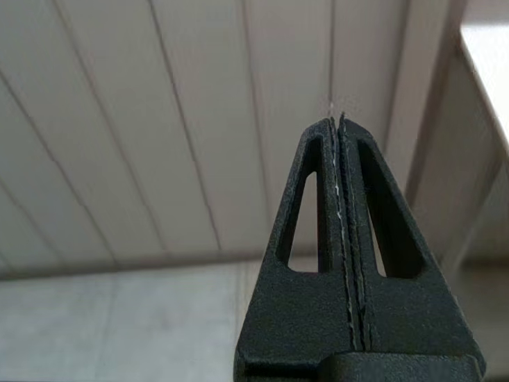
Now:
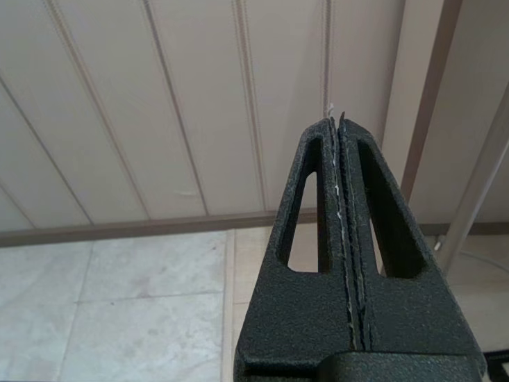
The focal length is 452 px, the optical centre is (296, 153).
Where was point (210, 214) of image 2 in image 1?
[223, 248]
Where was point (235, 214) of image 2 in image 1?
[246, 250]
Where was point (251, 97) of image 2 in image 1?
[262, 156]
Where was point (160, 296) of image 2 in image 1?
[179, 328]
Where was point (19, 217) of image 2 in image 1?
[49, 252]
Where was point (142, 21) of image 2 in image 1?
[169, 98]
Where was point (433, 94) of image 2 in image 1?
[419, 167]
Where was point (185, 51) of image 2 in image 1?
[205, 120]
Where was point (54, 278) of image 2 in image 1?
[82, 309]
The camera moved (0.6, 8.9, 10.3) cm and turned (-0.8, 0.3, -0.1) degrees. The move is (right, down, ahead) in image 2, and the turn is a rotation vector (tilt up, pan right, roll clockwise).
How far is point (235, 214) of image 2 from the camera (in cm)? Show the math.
In image 1: (246, 250)
Lens distortion: small
With the camera's turn undone = (246, 250) rotated by (0.8, -0.3, 0.1) degrees = (244, 243)
Parallax in y = 243 - 214 = 29 px
Pixels from centre = 243 - 153 = 90 px
Depth = (focal length * move down - pixels from centre * move ahead) / parallax = (452 * 8.9 - 90 * 10.3) / 29 = (4022.8 - 927) / 29 = 3095.8 / 29 = 106.8 cm
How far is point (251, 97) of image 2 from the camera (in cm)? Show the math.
In image 1: (262, 156)
Lens distortion: small
With the camera's turn undone = (262, 156) rotated by (0.8, -0.3, 0.1) degrees = (260, 150)
Parallax in y = 150 - 97 = 53 px
Pixels from centre = 150 - 153 = -3 px
Depth = (focal length * move down - pixels from centre * move ahead) / parallax = (452 * 8.9 - (-3) * 10.3) / 53 = (4022.8 - (-30.9)) / 53 = 4053.7 / 53 = 76.5 cm
